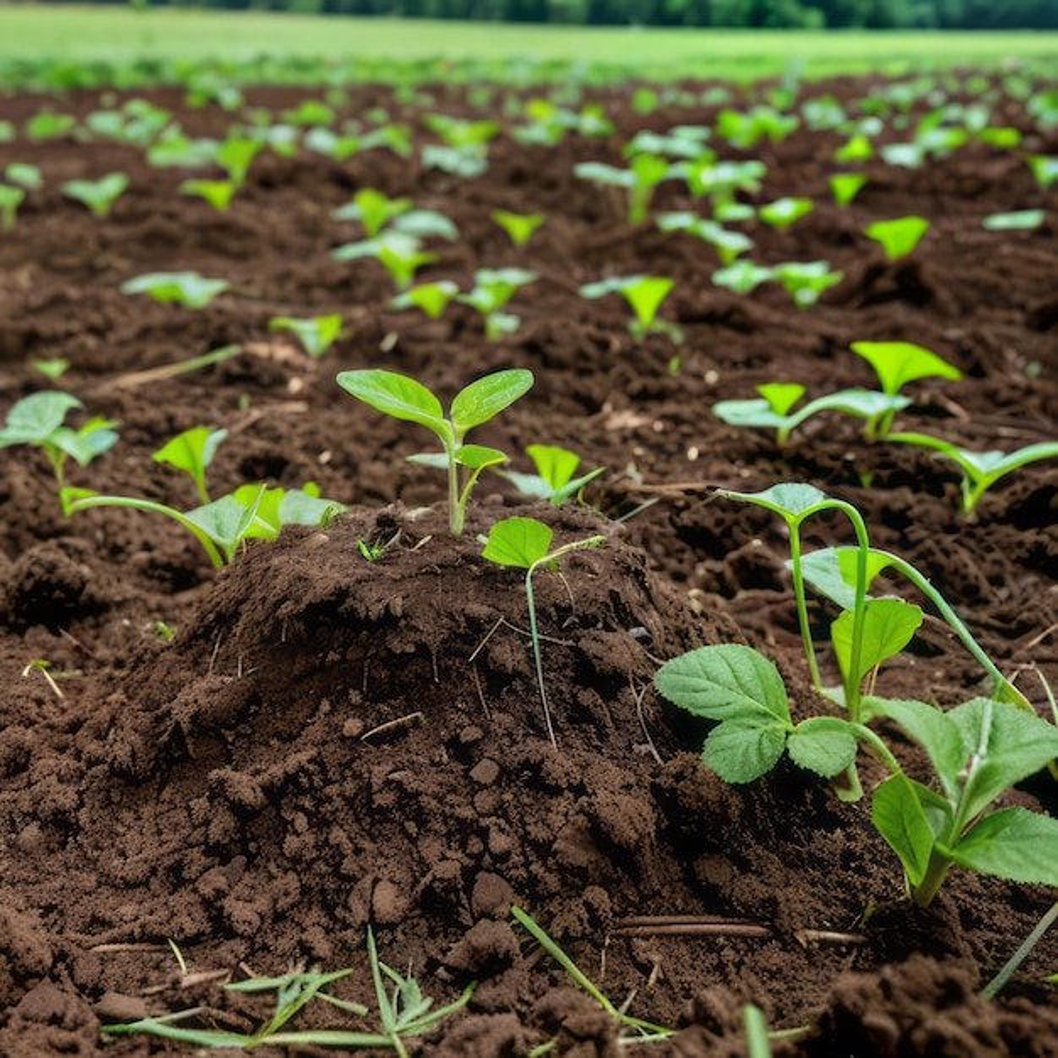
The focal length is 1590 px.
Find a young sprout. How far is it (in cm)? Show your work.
Pixel: (531, 558)
Endpoints: (524, 518), (551, 744)
Size in the image = √((551 − 524)² + (744 − 518)²) = 228 px
Real size ≈ 8.3 cm
Depth = focal length × real size / size in the image = 1590 × 8.3 / 228 = 57.9 cm
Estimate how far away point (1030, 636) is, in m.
0.71
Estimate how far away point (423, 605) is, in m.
0.59
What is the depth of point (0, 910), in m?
0.54
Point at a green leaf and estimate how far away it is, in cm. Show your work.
Pixel: (725, 685)
Endpoints: (656, 673), (785, 695)
Size in the image = √((785 − 656)² + (695 − 673)²) = 131 px
Real size ≈ 4.6 cm
Depth = focal length × real size / size in the image = 1590 × 4.6 / 131 = 55.8 cm
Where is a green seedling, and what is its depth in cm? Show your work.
Pixel: (229, 514)
Endpoints: (66, 507), (340, 511)
Size in the image = √((340 − 66)² + (511 − 507)²) = 274 px
Real size ≈ 11.7 cm
Depth = focal length × real size / size in the image = 1590 × 11.7 / 274 = 67.9 cm
